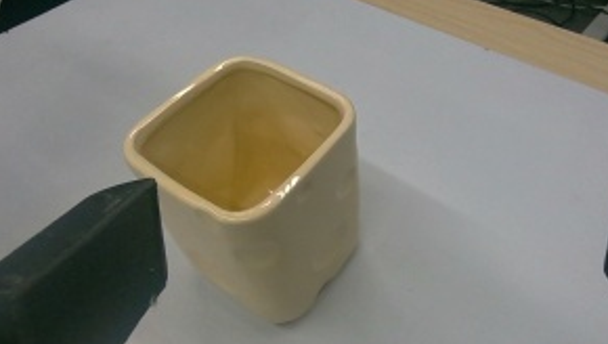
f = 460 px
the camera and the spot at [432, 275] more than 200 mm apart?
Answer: yes
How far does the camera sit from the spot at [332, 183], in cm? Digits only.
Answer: 20.0
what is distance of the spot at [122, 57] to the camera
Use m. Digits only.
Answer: 0.436
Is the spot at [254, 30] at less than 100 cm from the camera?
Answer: yes
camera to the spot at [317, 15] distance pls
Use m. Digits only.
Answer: 0.444
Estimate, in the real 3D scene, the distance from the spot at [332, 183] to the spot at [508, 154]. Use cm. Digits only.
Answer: 17.0
